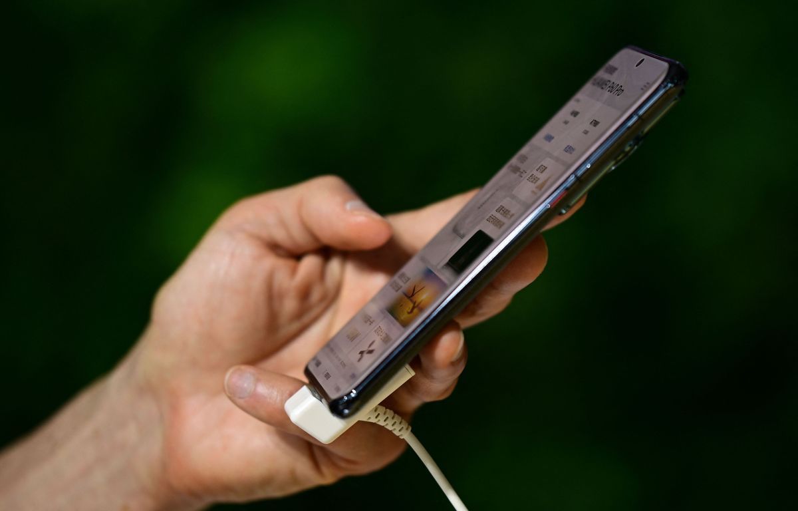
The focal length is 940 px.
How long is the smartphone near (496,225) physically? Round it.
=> About 0.15 m.
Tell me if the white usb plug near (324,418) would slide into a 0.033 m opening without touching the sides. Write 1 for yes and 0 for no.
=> 1
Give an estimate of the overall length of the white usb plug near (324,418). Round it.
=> Approximately 0.04 m.
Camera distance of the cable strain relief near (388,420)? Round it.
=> It's roughly 0.31 m from the lens.
